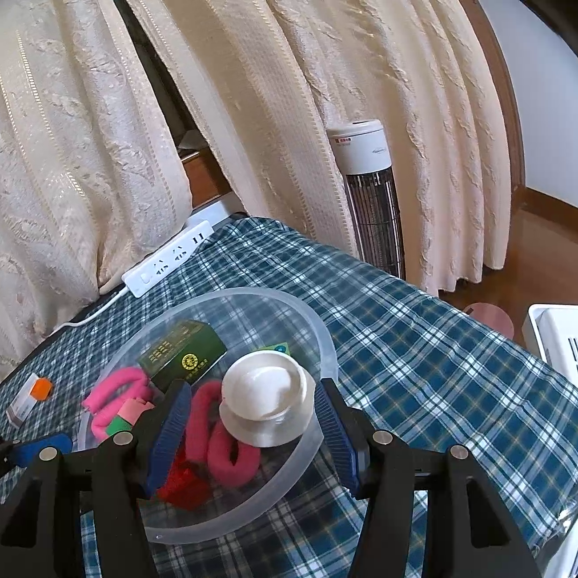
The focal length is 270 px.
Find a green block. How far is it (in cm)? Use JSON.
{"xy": [118, 420], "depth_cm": 18.9}
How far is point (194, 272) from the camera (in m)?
0.415
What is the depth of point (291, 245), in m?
0.360
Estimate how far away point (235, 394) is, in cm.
15.9
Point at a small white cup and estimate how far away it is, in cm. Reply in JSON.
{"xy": [266, 408], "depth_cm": 14.8}
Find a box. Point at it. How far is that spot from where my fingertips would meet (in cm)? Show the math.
Where the fingertips would meet: pixel (257, 388), depth ≈ 12.9 cm
Box: pixel (192, 346), depth ≈ 21.2 cm
Ahead = object depth − fingertip depth = 21.2 − 12.9 = 8.3 cm
Right of the fingertips ≈ -5.1 cm
Down from the fingertips ≈ -1.0 cm
Distance = √(ahead² + right² + down²) = √(8.3² + (-5.1)² + (-1.0)²) = 9.8 cm
